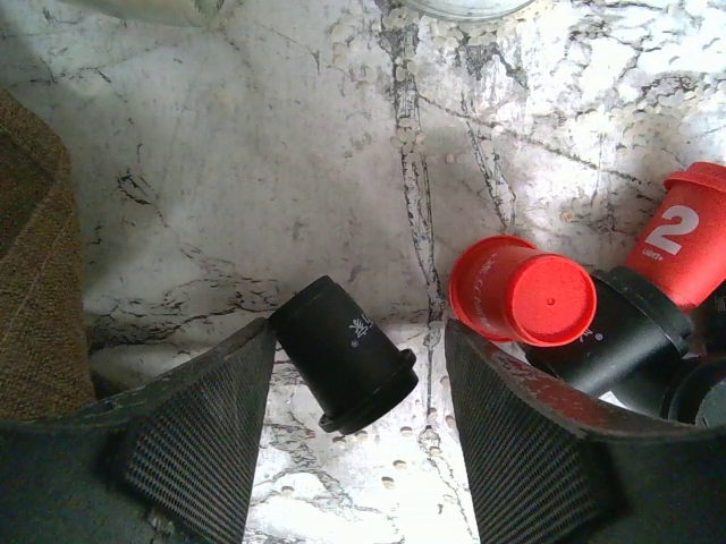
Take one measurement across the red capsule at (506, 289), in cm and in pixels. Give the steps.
Actual span ≈ 4.7 cm
Endpoints: (454, 267), (589, 325)
Apparent span = √((589 − 454)² + (325 − 267)²) = 147 px
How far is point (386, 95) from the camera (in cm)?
14.7
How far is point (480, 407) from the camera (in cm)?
10.7
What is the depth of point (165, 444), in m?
0.072
